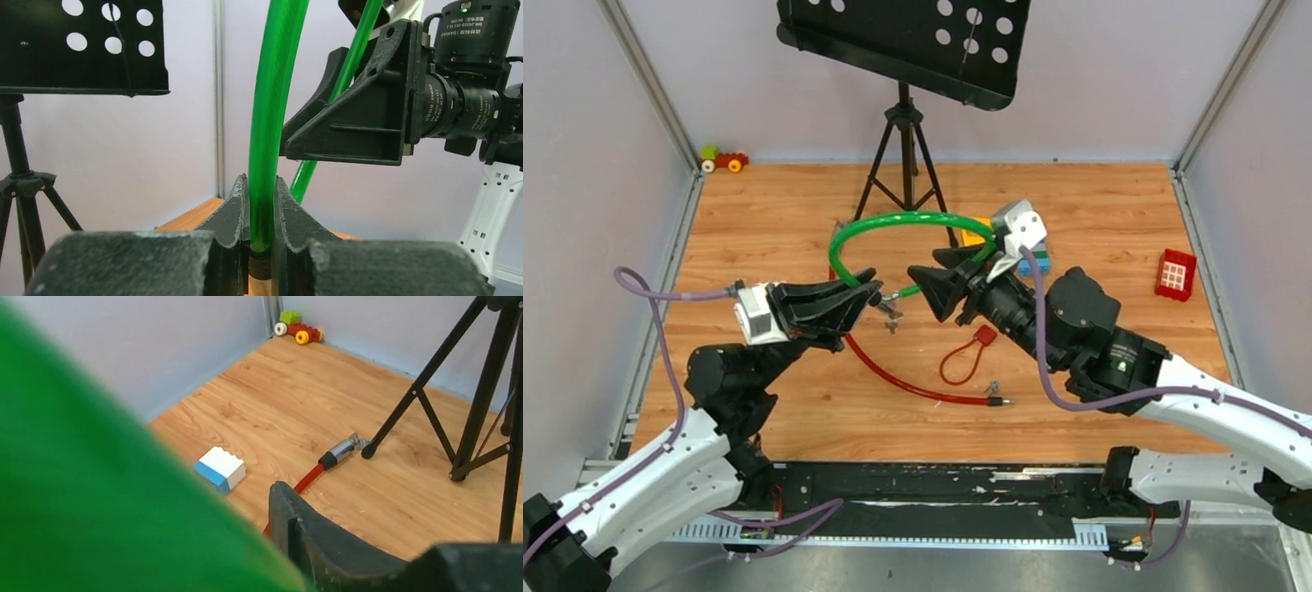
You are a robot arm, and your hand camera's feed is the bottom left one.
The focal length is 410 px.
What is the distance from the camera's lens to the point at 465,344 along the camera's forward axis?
26.96 inches

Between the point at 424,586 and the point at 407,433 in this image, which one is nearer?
the point at 424,586

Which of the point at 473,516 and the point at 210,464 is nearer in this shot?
the point at 473,516

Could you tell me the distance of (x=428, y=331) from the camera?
0.72m

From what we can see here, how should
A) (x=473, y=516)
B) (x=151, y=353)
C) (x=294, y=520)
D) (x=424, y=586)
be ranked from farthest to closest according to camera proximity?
(x=151, y=353)
(x=473, y=516)
(x=294, y=520)
(x=424, y=586)

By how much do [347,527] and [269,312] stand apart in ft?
1.89

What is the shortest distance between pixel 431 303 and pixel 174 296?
17.82 inches

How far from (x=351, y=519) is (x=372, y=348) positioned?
39.7cm

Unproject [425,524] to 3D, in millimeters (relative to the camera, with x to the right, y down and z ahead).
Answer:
(219, 108, 568)

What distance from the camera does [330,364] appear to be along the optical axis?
2.749 feet

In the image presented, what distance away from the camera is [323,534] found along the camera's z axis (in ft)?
0.30

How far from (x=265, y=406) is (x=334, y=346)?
0.742ft

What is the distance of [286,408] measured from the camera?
76.3cm

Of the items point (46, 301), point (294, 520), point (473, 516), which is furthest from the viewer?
point (46, 301)

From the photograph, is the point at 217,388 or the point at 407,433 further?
the point at 217,388

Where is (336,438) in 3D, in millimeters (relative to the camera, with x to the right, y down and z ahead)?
(123, -9, 697)

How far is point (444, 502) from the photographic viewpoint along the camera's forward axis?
23.15 inches

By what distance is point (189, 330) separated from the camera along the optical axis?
0.83m

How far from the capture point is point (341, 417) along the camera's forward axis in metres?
0.73

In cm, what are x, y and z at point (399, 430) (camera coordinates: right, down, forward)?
(22.5, -2.3, 69.1)

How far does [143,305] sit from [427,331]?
1.654ft

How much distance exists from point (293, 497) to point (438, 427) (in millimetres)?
504

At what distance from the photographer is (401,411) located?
0.56 meters
